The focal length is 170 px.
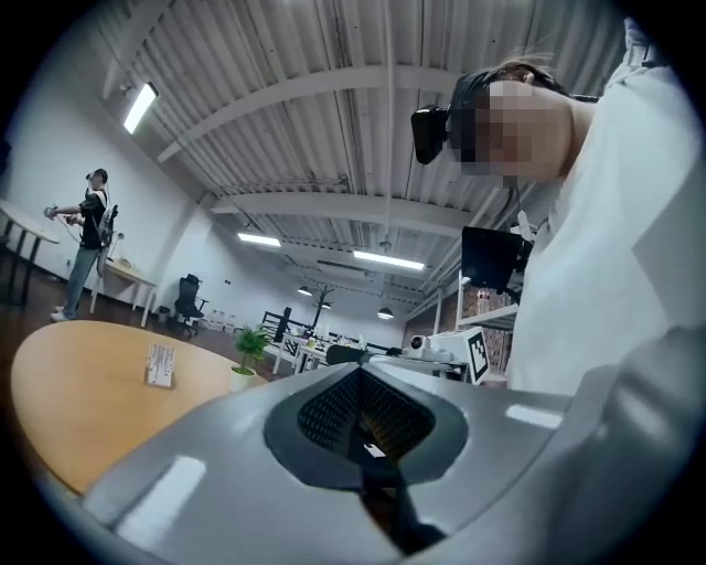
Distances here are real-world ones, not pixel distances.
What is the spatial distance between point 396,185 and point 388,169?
72.4 centimetres

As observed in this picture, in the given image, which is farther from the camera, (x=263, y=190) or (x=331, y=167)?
(x=263, y=190)

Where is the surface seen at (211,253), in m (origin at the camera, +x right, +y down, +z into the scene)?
(-3.809, -0.733, 3.526)

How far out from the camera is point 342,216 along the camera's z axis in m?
2.492

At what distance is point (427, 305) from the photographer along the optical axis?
187.64 inches

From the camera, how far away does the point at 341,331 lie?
17.098 ft

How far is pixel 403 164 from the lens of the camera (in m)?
1.775

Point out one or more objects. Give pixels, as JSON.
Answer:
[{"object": "card stand", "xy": [162, 364]}]

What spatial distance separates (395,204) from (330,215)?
3.357 feet

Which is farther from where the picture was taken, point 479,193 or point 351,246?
point 351,246

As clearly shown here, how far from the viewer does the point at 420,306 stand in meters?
4.944

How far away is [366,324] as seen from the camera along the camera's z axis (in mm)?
5174

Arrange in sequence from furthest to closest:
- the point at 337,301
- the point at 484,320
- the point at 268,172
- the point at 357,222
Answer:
the point at 337,301 > the point at 357,222 > the point at 268,172 > the point at 484,320

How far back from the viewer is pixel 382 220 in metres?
2.339

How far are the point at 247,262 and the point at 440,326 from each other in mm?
5849

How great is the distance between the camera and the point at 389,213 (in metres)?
2.256

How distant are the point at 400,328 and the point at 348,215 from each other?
3995 millimetres

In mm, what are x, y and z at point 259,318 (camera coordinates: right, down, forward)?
(-3483, 1348, 5437)
